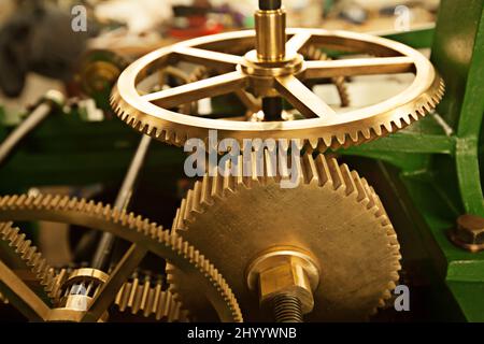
More than 2.4 inches wide: is that true of the small brass gear at (302,226)? Reply YES or NO.
Answer:
YES
Jaw opening for the hexagonal brass nut at (286,284)?
Answer:
Side to side, the width of the hexagonal brass nut at (286,284) is about 1.3 inches.
Distance, the brass gear at (279,84) to the small brass gear at (302,226)?
Answer:
The brass gear at (279,84) and the small brass gear at (302,226) sit about 4.0 inches from each other.
In this picture, how far from the camera is the small brass gear at (302,226)?
Answer:
The distance between the lens and the small brass gear at (302,226) is 21.7 inches.
How far is the brass gear at (279,84) from me, looking through this camera?
Answer:
Relative to the camera, the brass gear at (279,84) sits at a depth of 22.7 inches.
How much length does the brass gear at (279,84) have?
Answer:
In real life, the brass gear at (279,84) is about 9.2 inches long.
